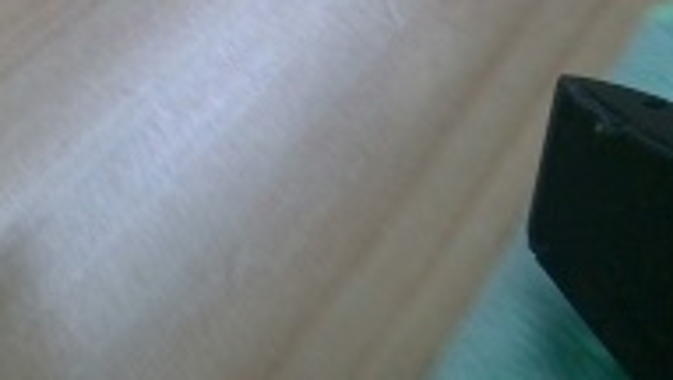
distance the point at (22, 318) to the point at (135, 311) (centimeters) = 1.9
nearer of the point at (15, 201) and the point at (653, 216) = point at (653, 216)
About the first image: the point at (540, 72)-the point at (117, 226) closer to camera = point at (117, 226)
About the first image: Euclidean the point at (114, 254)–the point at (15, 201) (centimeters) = 2.0
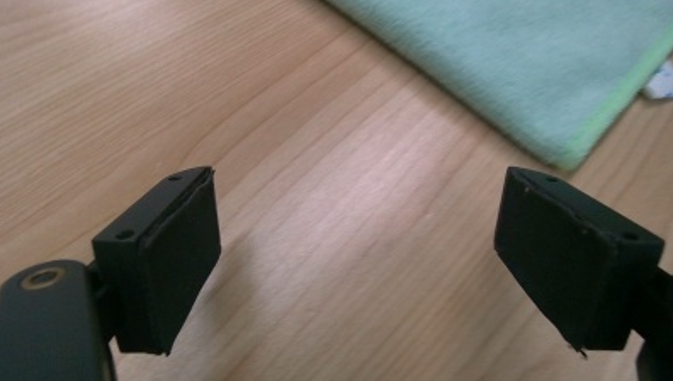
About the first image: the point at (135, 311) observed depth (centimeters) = 12.5
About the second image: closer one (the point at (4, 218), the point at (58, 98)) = point at (4, 218)
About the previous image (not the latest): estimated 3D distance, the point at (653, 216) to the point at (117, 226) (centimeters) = 8.1
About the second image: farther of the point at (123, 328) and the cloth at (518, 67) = cloth at (518, 67)
